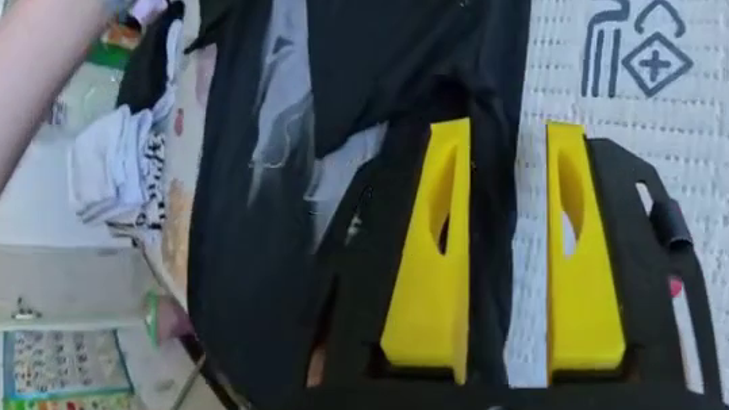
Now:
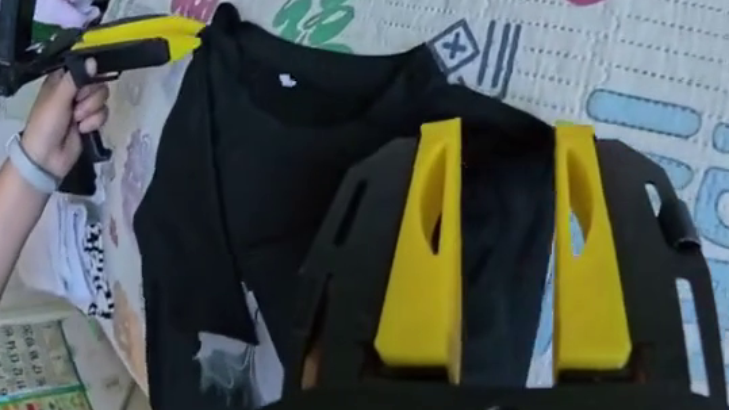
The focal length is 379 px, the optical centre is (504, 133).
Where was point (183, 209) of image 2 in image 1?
[269, 0]
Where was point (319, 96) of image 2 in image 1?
out of view
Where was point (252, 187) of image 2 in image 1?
out of view
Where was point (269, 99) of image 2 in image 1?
out of view
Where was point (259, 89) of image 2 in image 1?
out of view
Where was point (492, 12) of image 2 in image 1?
out of view
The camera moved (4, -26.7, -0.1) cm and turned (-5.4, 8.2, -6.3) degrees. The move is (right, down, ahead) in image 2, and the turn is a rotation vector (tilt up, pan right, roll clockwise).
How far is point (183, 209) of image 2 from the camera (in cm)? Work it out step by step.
Same point in image 1: (269, 0)
Lens distortion: too large to triangulate
Depth: about 28.4 cm
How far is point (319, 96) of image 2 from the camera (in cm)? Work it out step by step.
Same point in image 1: out of view, so can't triangulate
Depth: about 22.6 cm
